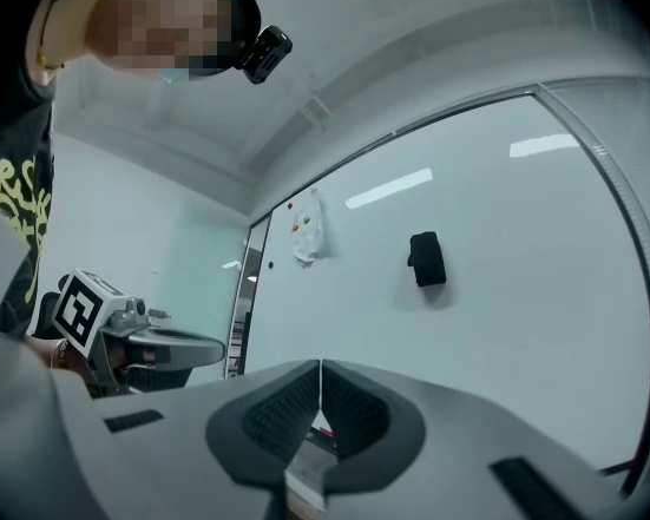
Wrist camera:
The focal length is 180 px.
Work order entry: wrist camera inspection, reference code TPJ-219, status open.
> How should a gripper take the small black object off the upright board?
Grip its sides, pull straight off.
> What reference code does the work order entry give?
TPJ-219
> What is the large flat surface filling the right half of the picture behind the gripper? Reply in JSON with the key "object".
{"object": "whiteboard"}
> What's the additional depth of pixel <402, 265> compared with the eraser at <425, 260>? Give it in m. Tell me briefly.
Measured from the camera, pixel <402, 265> sits behind the eraser at <425, 260> by 0.050 metres.
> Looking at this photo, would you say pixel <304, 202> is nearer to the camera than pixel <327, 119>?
yes
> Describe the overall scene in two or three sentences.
A gripper with dark textured fingertips points toward a large whiteboard in a pale room, with a black object and a white item stuck on the board. At the left, a person in a dark top with yellow lettering, whose face is pixelated, has a second device with a black-and-white square marker near their hand.
